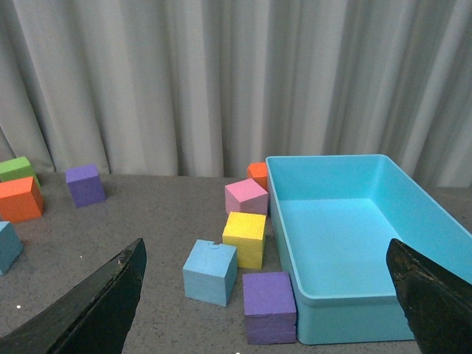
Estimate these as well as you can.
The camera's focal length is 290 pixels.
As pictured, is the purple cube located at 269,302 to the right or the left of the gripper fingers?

right

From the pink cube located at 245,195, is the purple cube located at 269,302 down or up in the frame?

down

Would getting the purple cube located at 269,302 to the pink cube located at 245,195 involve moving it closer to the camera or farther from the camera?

farther

